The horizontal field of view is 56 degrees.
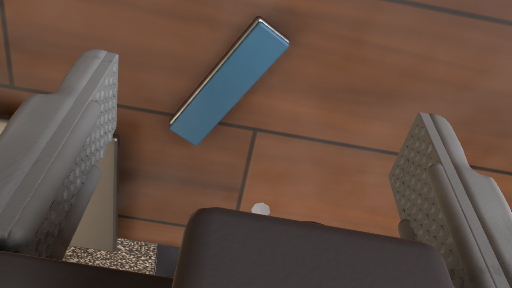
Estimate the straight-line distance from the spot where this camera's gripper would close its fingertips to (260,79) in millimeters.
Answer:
82

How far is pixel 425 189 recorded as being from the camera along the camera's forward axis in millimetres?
138

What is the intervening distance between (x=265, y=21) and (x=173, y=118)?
0.070 metres

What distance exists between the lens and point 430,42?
22.3 centimetres

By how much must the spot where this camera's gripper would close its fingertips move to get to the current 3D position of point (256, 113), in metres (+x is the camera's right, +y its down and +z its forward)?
(-0.002, -0.008, 0.090)

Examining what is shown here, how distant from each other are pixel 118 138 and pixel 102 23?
61 millimetres

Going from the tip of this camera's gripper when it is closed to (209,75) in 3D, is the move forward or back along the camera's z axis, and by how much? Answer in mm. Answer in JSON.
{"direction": "forward", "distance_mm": 75}

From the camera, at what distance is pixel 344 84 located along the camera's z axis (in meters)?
0.237

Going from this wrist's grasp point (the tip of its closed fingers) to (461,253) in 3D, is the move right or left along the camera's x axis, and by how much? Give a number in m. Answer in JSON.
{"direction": "right", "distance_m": 0.044}

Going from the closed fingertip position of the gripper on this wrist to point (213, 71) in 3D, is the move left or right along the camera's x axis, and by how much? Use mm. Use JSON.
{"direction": "left", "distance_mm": 23}

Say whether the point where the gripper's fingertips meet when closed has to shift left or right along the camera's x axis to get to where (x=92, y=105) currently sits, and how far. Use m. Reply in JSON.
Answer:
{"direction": "left", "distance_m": 0.044}

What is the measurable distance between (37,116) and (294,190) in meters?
0.184

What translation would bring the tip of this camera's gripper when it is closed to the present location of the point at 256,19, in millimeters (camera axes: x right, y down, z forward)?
(-2, -48, 58)

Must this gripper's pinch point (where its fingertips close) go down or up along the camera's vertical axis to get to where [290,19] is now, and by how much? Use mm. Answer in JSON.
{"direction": "up", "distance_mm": 48}

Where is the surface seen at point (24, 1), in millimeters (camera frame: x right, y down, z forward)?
(-105, -64, 218)

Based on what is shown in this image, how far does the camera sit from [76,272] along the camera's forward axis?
7.1cm

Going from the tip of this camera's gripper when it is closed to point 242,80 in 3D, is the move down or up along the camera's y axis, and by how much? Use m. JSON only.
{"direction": "up", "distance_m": 0.022}

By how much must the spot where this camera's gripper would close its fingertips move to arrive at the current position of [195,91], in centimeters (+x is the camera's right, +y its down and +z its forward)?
(-3.2, -1.8, 8.0)

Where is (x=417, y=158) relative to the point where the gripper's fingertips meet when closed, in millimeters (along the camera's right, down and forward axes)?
(47, 13, -11)

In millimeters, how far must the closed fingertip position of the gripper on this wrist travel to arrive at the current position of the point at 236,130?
98
